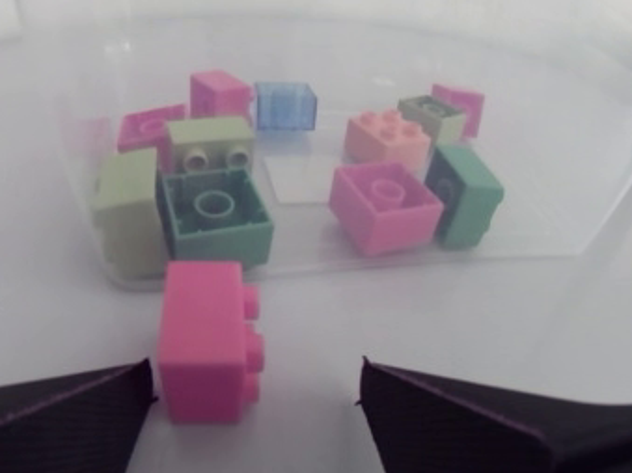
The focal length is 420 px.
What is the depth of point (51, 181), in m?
0.190
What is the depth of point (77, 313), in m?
0.134
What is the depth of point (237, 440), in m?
0.107
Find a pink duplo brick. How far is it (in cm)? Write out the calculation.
Location: (204, 339)
Opposite edges: (157, 342), (261, 342)
Size in pixels = 261 − 157 = 104 px
Real size ≈ 2.3 cm
Distance = focal length × real size / size in pixels = 420 × 2.3 / 104 = 9.3 cm
